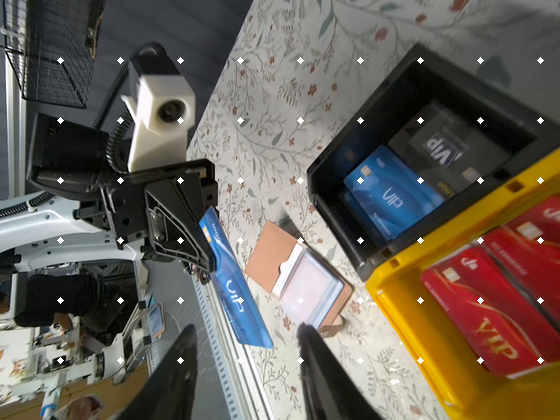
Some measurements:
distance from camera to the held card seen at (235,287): 15.1 centimeters
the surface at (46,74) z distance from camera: 41.1 centimeters
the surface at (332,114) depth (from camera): 35.0 centimeters
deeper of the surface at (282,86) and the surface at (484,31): the surface at (282,86)
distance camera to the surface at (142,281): 82.5 centimeters
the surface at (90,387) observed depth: 90.9 centimeters
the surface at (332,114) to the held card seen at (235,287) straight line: 28.6 centimeters
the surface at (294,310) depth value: 36.0 centimeters
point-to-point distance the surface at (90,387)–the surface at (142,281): 54.2 centimeters
